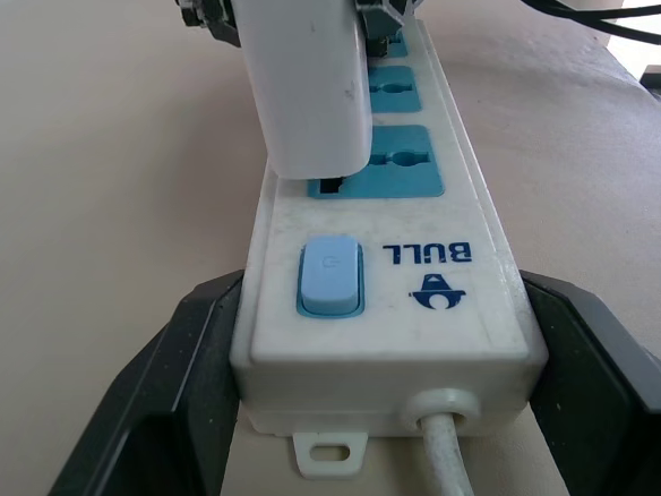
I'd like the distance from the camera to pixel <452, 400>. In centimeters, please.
I'd say 8.1 centimeters.

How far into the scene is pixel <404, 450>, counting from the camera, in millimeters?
I'd say 96 millimeters.

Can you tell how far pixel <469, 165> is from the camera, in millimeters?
Roughly 116 millimeters from the viewpoint.

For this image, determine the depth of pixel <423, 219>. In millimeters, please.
It's roughly 101 millimeters from the lens.

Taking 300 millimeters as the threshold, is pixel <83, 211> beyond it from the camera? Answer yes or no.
No.

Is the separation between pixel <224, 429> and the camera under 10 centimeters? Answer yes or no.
Yes.

